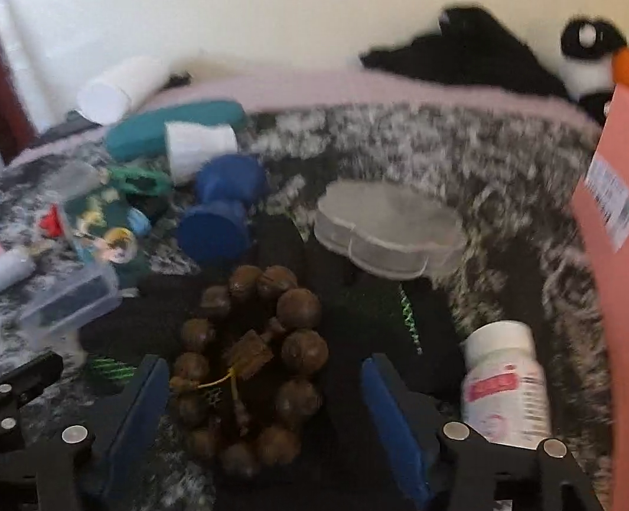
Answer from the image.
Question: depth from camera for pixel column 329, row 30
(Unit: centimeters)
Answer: Roughly 59.3 cm from the viewpoint.

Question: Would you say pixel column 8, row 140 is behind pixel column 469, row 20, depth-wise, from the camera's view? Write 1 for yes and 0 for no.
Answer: 1

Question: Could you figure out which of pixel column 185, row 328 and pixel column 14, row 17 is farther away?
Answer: Pixel column 14, row 17 is further away.

